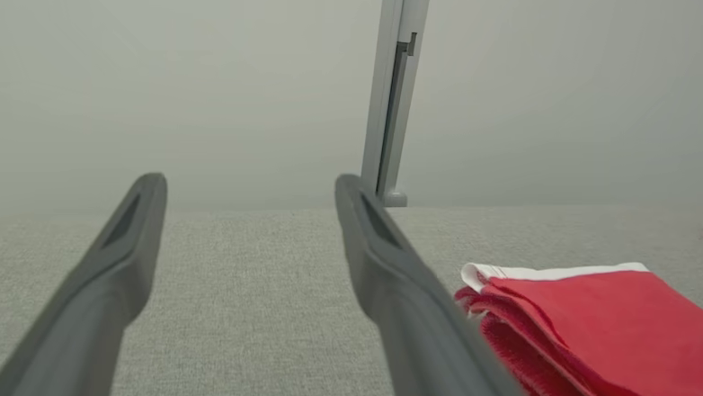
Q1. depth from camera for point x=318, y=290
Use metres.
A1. 0.336 metres

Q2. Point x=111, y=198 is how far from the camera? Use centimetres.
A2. 69.8 centimetres

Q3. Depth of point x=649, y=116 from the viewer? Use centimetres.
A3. 84.3 centimetres

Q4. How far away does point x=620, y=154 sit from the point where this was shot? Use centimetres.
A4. 87.1 centimetres

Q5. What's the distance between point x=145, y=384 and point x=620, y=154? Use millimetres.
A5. 881 millimetres

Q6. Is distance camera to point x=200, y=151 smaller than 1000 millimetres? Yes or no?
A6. yes

